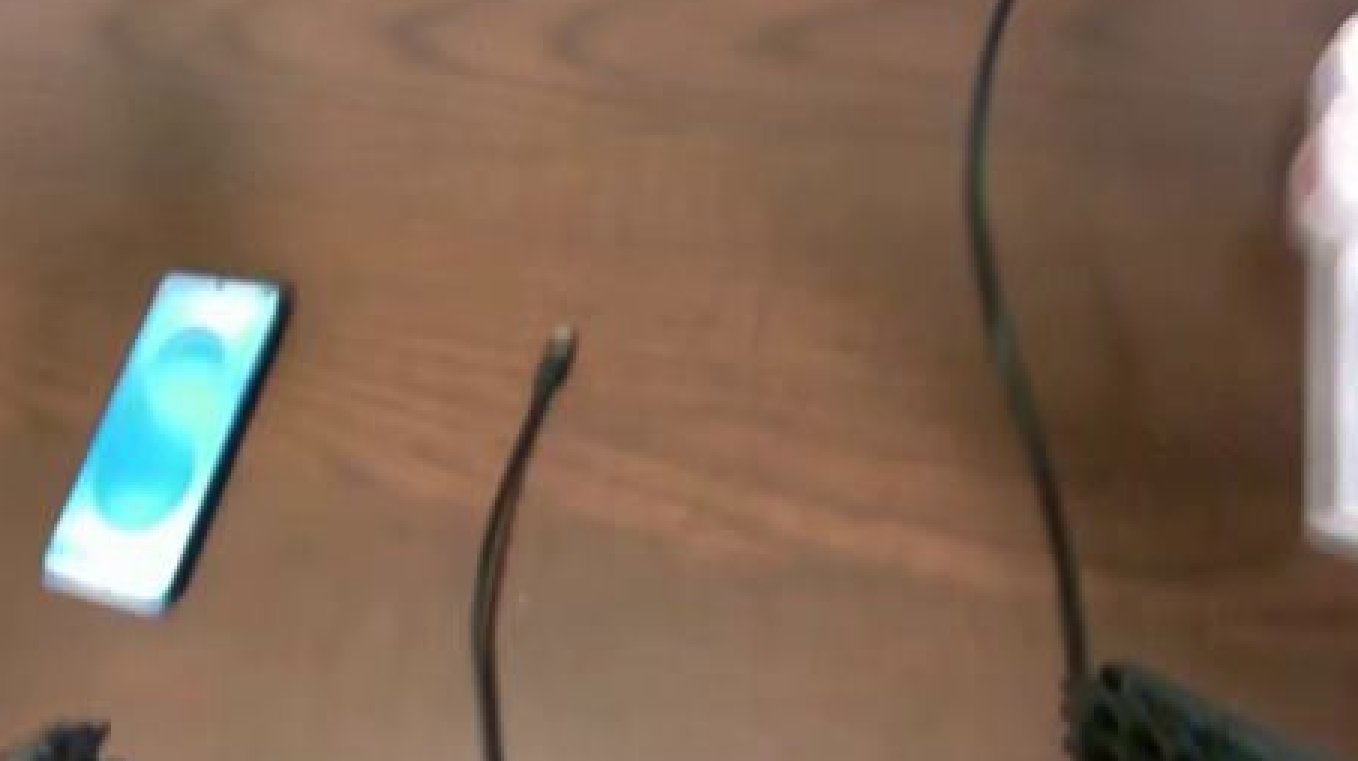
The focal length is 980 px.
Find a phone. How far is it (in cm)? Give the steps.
Position in the image: (130, 528)
Endpoints: (103, 600), (225, 281)
Span in pixels = √((225 - 103)² + (600 - 281)²) = 342 px
Physical span ≈ 15.7 cm
Distance = focal length · physical span / span in pixels = 980 · 15.7 / 342 = 45.0 cm
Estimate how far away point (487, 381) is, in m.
0.429
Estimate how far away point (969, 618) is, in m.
0.349
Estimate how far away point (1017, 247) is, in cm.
39.6
